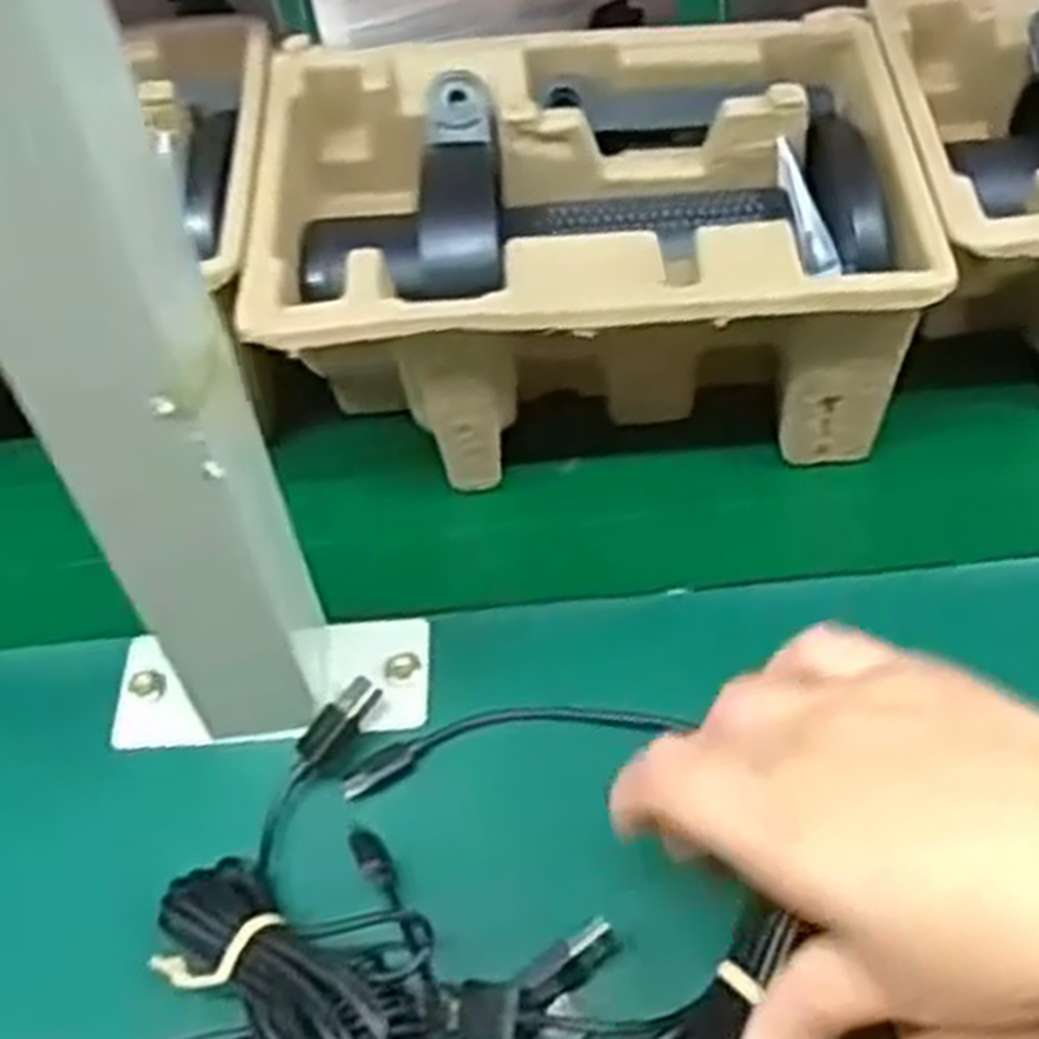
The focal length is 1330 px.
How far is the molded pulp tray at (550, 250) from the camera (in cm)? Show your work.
Edges: (233, 303), (955, 259)
True size ~ 27.0 cm
Size in the image = sqrt((955 - 233)**2 + (303 - 259)**2) = 723 px
Depth = focal length * true size / size in the image = 1330 * 27.0 / 723 = 49.7 cm
